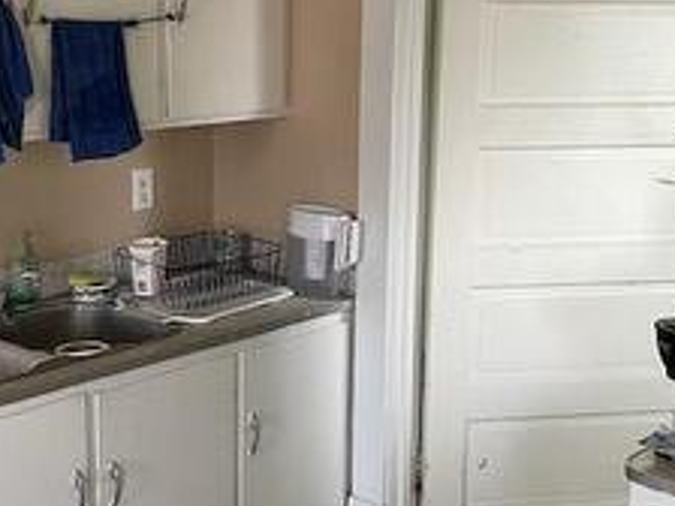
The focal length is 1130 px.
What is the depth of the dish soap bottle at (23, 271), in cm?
280.9
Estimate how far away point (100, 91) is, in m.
2.547
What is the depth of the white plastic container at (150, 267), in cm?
288.3
